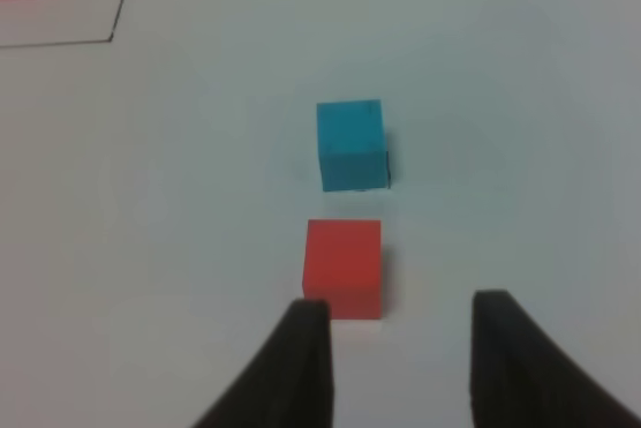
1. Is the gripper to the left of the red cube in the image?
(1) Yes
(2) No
(2) No
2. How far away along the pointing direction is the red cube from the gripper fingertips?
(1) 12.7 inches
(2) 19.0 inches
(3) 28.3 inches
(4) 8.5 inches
(4) 8.5 inches
